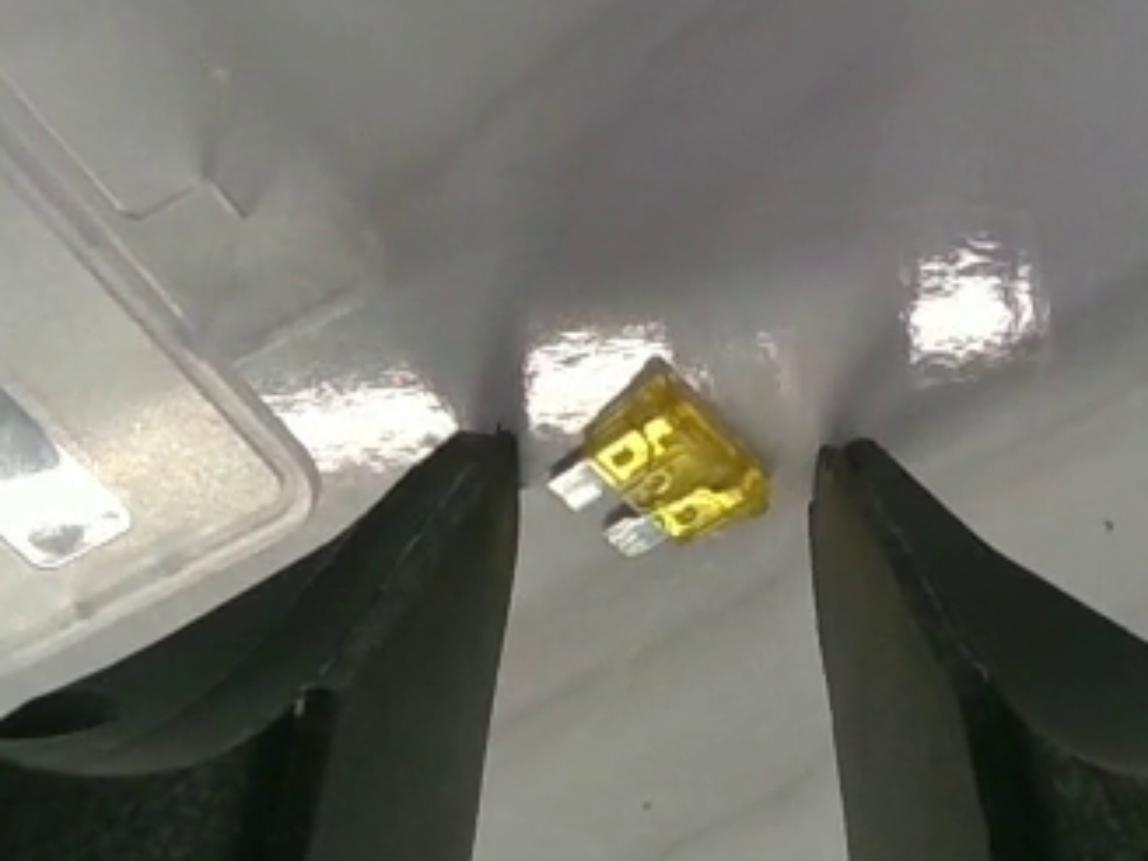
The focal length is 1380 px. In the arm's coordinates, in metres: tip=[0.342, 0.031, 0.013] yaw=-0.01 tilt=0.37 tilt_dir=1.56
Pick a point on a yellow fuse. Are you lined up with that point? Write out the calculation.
Yellow fuse: at (659, 463)
Where the gripper would land: (636, 464)
Error right in the picture ≈ 0.002 m
Error up in the picture ≈ 0.000 m
Picture right, in the arm's axes = (cos(yaw), sin(yaw)) = (cos(-0.01), sin(-0.01)) = (1.000, -0.010)
Picture up, in the arm's axes = (-sin(yaw), cos(yaw)) = (0.010, 1.000)
Move = error right · picture right + error up · picture up = 0.002 · (1.000, -0.010) + 0.000 · (0.010, 1.000) = (0.002, 0.000) m
Target = tip + move = (0.342, 0.031) + (0.002, 0.000) = (0.344, 0.031) m
Distance to move = √(0.002² + 0.000²) = 0.002 m
Lined up (within 0.02 m)? 0.002 < 0.02, so yes
